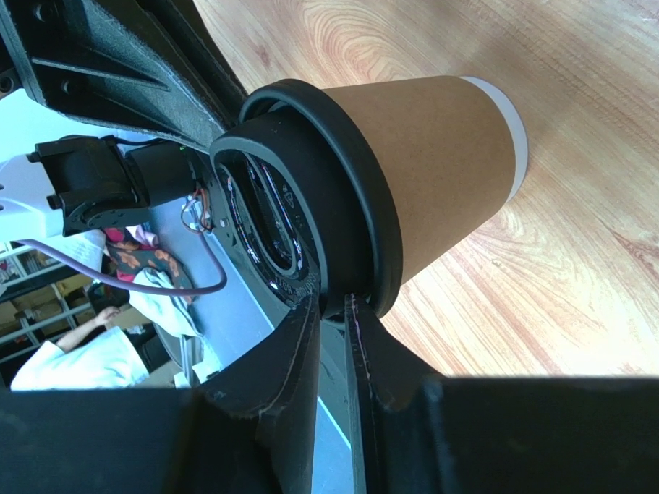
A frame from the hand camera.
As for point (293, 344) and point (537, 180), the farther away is point (537, 180).
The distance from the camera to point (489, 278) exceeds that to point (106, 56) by 2.2in.
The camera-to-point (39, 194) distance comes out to 15.8in.
